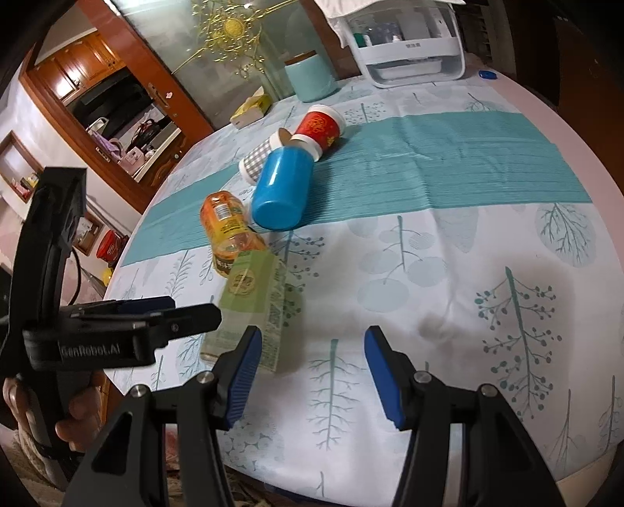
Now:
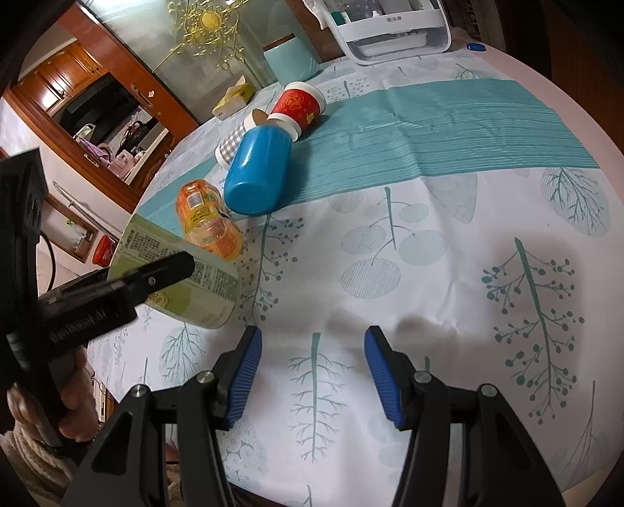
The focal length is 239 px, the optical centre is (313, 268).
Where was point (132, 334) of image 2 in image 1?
hidden
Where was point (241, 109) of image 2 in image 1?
[258, 120]
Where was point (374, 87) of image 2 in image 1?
[390, 114]
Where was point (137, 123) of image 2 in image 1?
[149, 121]
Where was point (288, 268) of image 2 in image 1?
[310, 282]
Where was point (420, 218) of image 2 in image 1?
[426, 246]
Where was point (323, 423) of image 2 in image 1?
[338, 416]
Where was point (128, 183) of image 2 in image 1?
[137, 181]
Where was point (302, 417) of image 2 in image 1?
[319, 411]
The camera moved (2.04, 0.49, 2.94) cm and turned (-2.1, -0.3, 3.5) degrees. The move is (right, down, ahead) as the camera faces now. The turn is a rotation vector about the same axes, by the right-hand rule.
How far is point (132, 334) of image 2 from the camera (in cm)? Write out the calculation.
Match in image 1: hidden, so can't triangulate
Estimated depth ≈ 29.2 cm
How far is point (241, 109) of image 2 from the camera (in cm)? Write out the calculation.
Match in image 1: (258, 120)
Lens distortion: too large to triangulate
Estimated depth ≈ 55.0 cm
